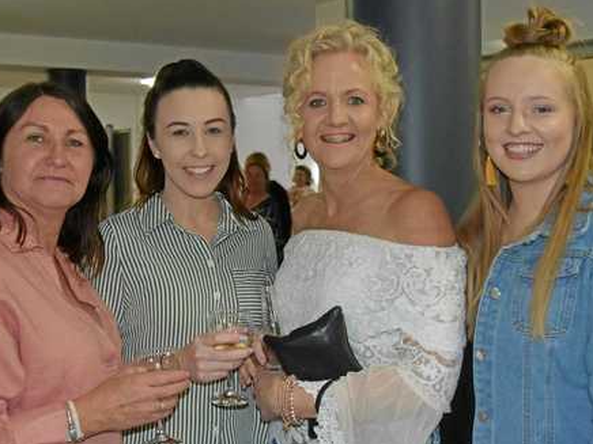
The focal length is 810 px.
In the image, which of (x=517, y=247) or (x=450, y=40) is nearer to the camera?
(x=517, y=247)

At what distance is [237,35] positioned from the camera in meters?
8.89

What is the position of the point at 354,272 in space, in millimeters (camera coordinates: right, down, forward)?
(136, 119, 1900)

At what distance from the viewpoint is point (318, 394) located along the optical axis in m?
1.84

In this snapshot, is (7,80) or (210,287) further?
(7,80)

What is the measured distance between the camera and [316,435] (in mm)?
1869

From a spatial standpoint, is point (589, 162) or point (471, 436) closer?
point (589, 162)

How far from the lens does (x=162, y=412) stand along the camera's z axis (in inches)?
68.6

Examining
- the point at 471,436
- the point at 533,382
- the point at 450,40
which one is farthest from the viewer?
the point at 450,40

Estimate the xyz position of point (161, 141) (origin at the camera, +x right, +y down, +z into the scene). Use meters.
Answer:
(-0.36, -0.22, 2.17)

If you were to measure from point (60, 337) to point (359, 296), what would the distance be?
678 millimetres

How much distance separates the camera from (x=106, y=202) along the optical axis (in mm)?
2249

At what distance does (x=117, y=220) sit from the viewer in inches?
86.0

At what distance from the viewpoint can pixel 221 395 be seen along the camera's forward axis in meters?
2.07

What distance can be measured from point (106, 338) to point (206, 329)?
0.90 feet

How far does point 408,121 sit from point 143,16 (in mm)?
5361

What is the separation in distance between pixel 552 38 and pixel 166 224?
3.55 ft

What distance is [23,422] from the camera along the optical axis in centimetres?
163

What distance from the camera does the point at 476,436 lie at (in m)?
1.72

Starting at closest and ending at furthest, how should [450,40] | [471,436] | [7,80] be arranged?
[471,436], [450,40], [7,80]

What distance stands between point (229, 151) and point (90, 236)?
1.44ft

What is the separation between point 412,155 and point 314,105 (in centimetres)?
90

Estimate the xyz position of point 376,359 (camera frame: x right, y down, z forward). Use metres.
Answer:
(0.19, 0.32, 1.89)
